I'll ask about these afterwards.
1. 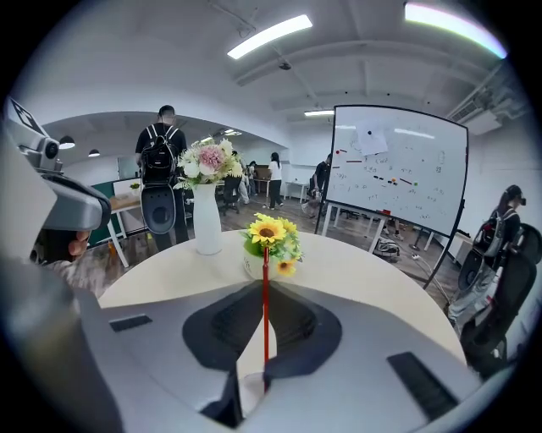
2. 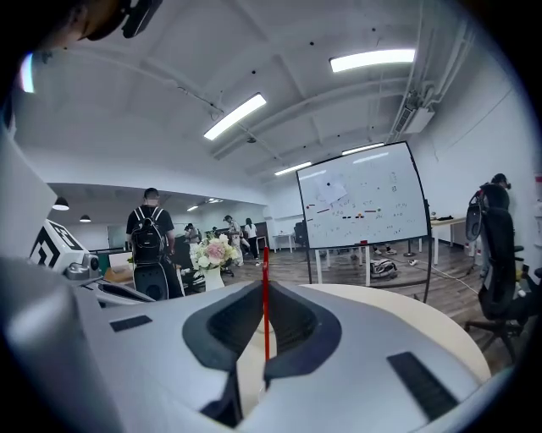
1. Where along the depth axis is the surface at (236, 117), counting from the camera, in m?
1.56
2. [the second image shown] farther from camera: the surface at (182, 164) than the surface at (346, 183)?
yes
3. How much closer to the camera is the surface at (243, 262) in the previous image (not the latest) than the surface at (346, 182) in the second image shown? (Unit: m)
0.68
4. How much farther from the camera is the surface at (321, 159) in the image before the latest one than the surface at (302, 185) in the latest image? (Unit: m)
2.68
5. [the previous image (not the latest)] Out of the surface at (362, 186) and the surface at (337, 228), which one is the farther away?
surface at (337, 228)
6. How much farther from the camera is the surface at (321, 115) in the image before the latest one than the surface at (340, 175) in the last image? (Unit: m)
2.28
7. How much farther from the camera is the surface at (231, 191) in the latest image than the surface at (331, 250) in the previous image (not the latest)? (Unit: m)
3.15
